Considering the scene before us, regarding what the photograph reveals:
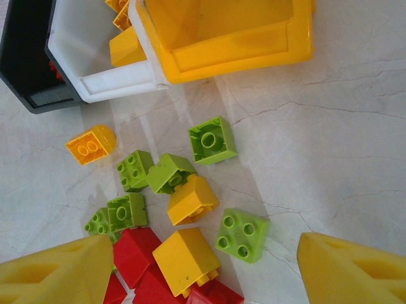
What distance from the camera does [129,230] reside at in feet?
0.737

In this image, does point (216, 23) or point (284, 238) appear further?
point (216, 23)

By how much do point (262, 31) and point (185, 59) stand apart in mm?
64

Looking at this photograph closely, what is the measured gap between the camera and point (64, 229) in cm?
31.3

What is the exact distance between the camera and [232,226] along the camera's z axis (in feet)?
0.594

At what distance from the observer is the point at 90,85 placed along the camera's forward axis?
10.52 inches

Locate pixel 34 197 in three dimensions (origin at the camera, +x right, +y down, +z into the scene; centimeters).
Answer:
(-24.1, 6.6, 36.0)

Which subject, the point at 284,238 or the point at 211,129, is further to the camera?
the point at 211,129

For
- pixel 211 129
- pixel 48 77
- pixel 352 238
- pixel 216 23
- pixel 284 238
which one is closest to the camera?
pixel 352 238

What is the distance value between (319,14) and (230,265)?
0.707 feet

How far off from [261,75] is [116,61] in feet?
0.499

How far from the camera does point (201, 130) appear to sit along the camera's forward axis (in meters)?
0.217

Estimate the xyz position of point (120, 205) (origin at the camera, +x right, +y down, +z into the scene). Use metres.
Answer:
(-0.081, 0.053, 0.252)

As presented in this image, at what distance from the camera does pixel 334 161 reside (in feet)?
0.578

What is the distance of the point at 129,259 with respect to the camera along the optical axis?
0.213 metres

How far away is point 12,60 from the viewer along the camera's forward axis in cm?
31.9

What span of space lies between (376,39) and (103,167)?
28.6 centimetres
